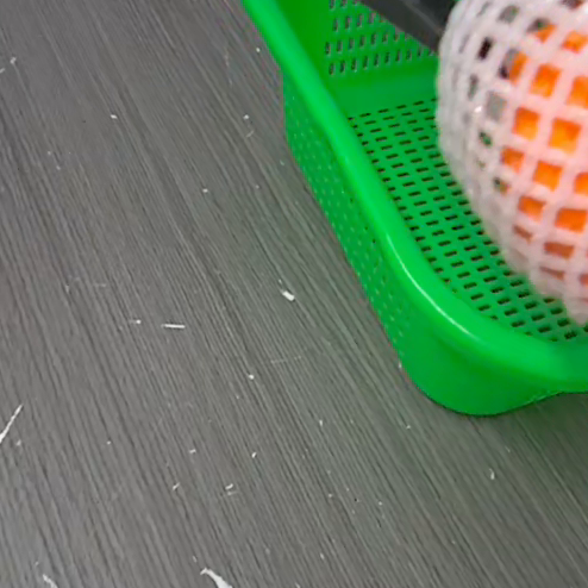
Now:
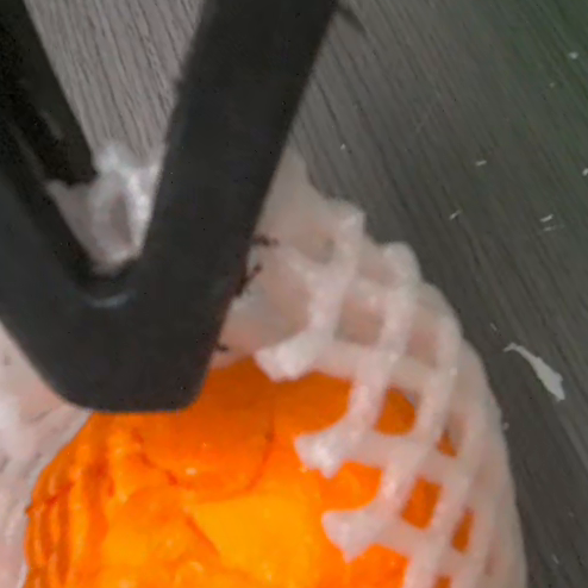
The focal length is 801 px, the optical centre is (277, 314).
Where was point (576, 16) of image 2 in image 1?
[256, 350]
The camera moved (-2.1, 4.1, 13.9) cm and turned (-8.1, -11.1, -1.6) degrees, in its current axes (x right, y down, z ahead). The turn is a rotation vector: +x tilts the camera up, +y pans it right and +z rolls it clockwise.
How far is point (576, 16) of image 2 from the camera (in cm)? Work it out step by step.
Match in image 1: (256, 350)
Lens distortion: small, but non-square pixels can throw off triangulation
Depth by eye ≈ 22.1 cm
